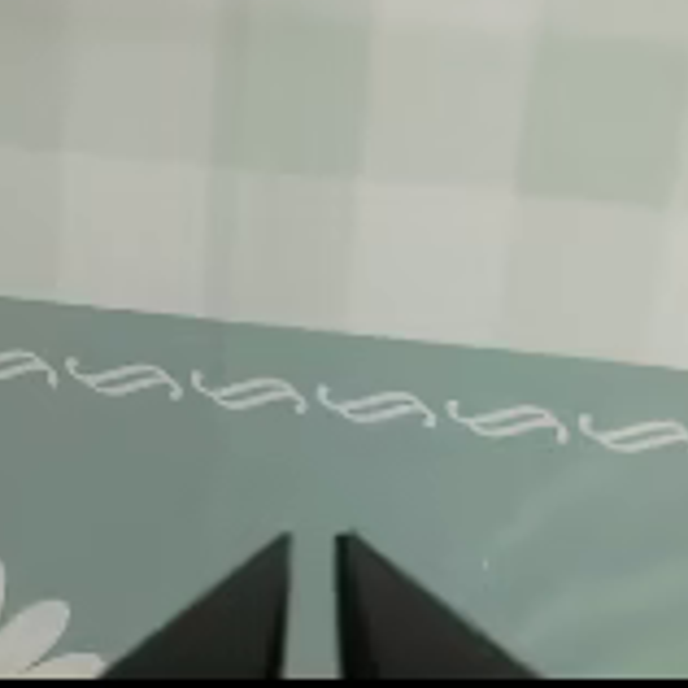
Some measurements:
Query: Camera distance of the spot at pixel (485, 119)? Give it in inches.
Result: around 10.4 inches
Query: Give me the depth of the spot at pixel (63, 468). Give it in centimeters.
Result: around 29.2 centimeters
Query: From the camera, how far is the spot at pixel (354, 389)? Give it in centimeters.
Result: around 28.0 centimeters
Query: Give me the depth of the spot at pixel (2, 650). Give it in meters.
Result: around 0.305 meters
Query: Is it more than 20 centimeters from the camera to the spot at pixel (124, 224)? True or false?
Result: true
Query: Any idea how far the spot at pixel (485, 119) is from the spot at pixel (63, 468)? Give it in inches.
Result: around 6.1 inches
